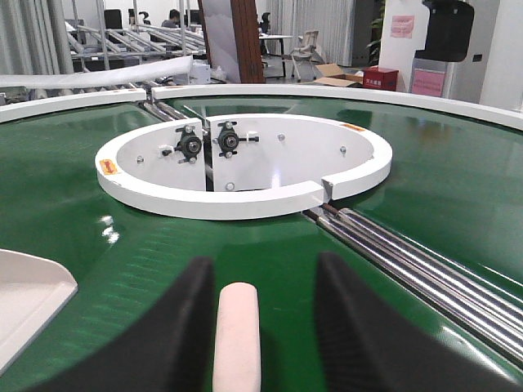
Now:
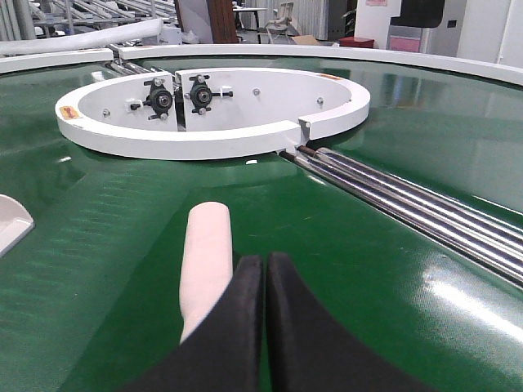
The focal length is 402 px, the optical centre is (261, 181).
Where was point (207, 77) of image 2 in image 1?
[234, 124]
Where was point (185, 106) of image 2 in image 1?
[213, 150]
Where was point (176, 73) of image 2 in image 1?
[206, 119]
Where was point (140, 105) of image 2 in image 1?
[171, 151]
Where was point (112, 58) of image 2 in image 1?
[145, 98]
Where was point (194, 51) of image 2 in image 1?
[222, 91]
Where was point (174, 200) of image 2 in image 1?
[204, 265]
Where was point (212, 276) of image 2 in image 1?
[242, 369]
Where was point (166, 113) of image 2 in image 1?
[195, 157]
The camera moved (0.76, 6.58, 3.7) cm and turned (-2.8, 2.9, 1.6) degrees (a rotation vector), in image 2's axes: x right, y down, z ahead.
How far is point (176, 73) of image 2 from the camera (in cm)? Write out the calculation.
Same point in image 1: (206, 119)
Lens distortion: small
Without the rotation = (206, 119) rotated by (2.8, -2.9, -1.6) degrees = (183, 100)
Disparity in y = 100 - 73 = 27 px
Pixels from centre = 100 - 181 = -81 px
Depth = (focal length × move down - pixels from centre × move ahead) / disparity = (402 × 6.58 - (-81) × 3.7) / 27 = (2645.16 - (-299.7)) / 27 = 2944.86 / 27 = 109.1 cm
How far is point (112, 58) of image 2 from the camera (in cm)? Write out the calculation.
Same point in image 1: (145, 98)
Lens distortion: small
Without the rotation = (145, 98) rotated by (2.8, -2.9, -1.6) degrees = (119, 79)
Disparity in y = 79 - 58 = 21 px
Pixels from centre = 79 - 181 = -102 px
Depth = (focal length × move down - pixels from centre × move ahead) / disparity = (402 × 6.58 - (-102) × 3.7) / 21 = (2645.16 - (-377.4)) / 21 = 3022.56 / 21 = 143.9 cm
